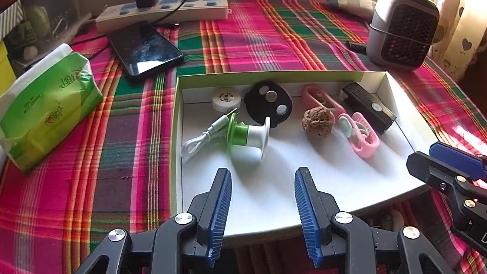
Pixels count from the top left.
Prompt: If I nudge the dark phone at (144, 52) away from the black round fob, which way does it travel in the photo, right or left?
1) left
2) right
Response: 1)

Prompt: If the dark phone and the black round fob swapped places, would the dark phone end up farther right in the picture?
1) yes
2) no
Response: 1)

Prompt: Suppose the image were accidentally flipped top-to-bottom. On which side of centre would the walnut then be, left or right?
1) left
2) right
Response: 2)

